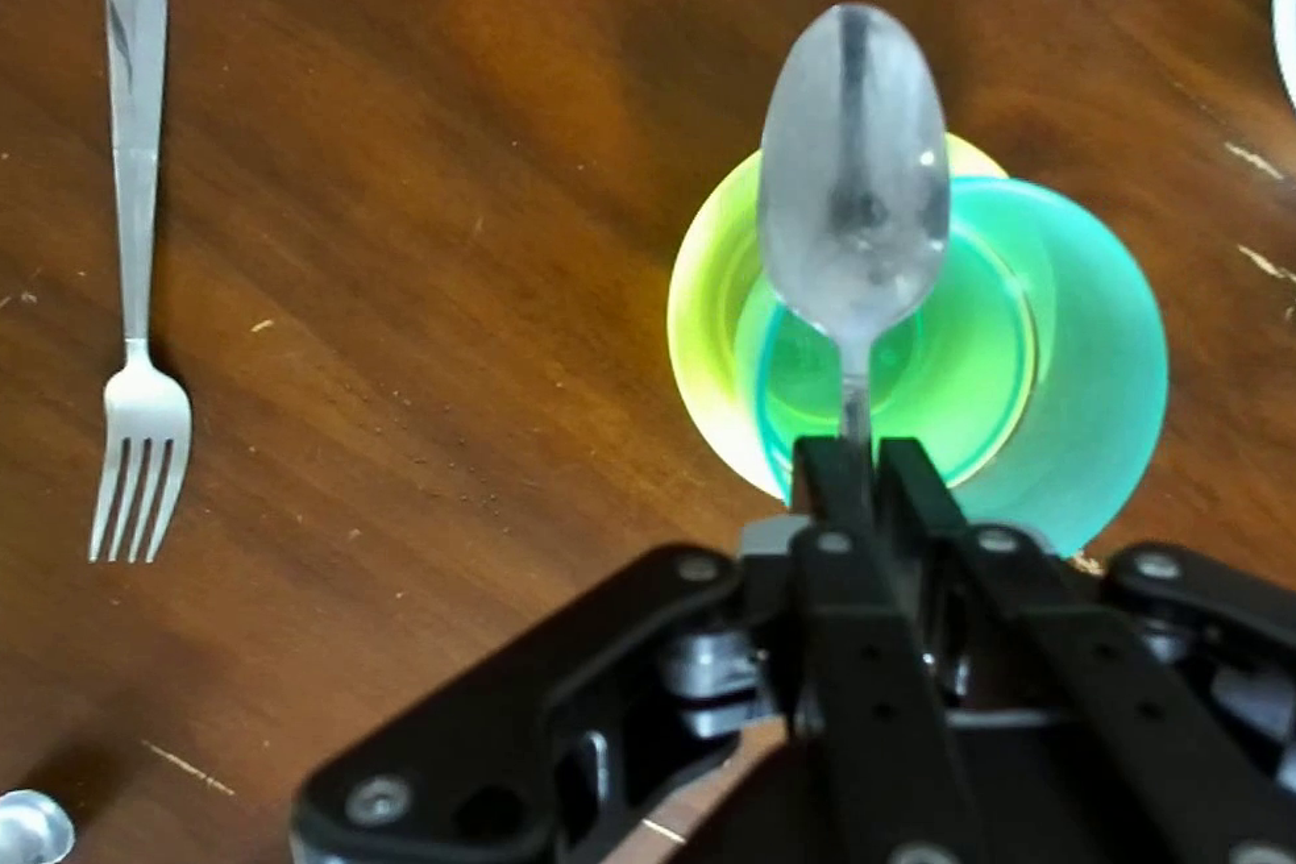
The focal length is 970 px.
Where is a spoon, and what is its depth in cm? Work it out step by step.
Position in the image: (856, 165)
Edge pixels: (757, 222), (948, 222)
Size in the image = 948 − 757 = 191 px
Physical size ≈ 3.5 cm
Depth = focal length × physical size / size in the image = 970 × 3.5 / 191 = 17.8 cm
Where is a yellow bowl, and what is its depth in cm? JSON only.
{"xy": [701, 310], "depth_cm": 29.7}
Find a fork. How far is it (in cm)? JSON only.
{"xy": [140, 273], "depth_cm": 31.7}
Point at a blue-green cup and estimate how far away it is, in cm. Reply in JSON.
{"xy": [1097, 365], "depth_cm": 21.9}
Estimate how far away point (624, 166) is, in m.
0.328
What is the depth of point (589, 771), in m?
0.100
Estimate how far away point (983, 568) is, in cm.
12.2
